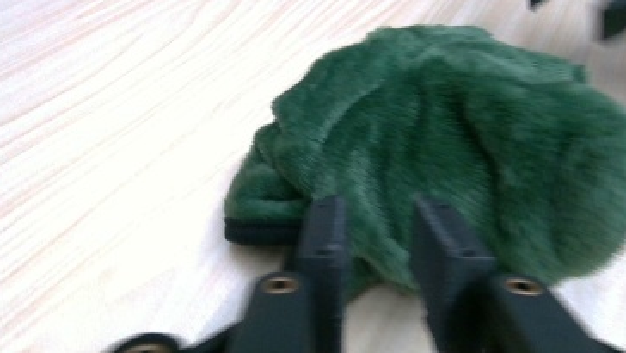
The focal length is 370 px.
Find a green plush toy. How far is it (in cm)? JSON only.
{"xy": [437, 112], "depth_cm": 13.7}
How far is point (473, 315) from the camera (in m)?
0.077
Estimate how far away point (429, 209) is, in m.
0.094
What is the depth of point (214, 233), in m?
0.170
